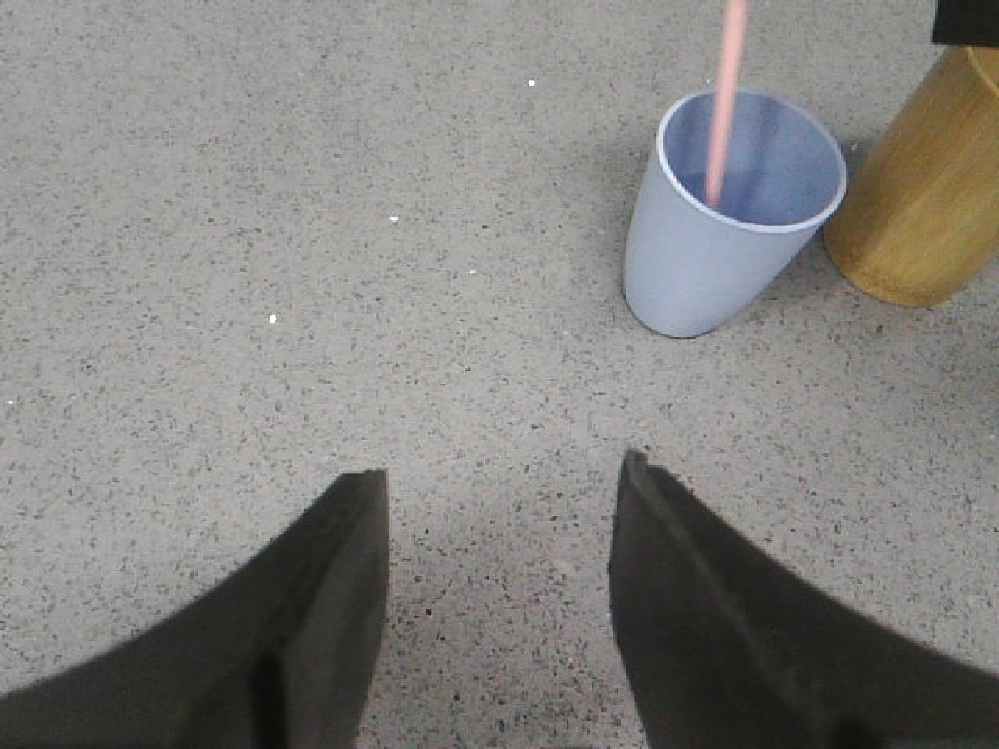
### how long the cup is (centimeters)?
11.5

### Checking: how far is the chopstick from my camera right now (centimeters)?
31.3

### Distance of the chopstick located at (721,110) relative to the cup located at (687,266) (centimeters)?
6.4

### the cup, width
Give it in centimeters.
7.2

